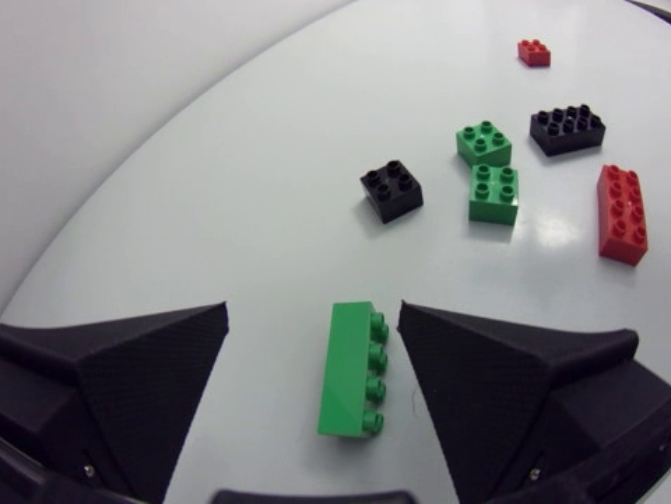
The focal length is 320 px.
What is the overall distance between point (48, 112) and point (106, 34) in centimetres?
16.5

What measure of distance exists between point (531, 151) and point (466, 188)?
69 mm

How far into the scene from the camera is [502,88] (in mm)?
255

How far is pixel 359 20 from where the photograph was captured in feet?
1.582

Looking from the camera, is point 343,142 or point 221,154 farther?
point 221,154

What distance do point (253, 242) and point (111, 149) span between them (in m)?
0.423

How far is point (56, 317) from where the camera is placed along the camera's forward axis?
0.277m

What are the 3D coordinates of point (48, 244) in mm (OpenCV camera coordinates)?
(-532, -1, 411)

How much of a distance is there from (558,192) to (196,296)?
0.277 meters

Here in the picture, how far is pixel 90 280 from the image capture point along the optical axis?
0.290 metres

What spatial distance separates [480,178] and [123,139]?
55.7 centimetres

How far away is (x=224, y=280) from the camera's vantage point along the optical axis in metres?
0.227

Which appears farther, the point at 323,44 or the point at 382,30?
the point at 323,44

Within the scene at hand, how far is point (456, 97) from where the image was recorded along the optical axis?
0.872ft

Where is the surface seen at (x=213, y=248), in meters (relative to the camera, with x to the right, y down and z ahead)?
(-0.101, -0.002, 0.250)

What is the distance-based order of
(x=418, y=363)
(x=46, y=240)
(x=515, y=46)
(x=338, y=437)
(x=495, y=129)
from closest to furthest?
(x=418, y=363) → (x=338, y=437) → (x=495, y=129) → (x=515, y=46) → (x=46, y=240)

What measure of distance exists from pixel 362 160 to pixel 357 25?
0.389 m

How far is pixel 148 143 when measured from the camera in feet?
1.474

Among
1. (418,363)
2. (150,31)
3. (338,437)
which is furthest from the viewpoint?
(150,31)

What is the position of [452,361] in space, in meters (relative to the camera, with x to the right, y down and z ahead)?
(0.032, 0.030, 0.080)

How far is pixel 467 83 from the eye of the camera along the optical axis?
0.273 metres

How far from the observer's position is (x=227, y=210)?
271 millimetres

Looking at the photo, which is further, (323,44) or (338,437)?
(323,44)
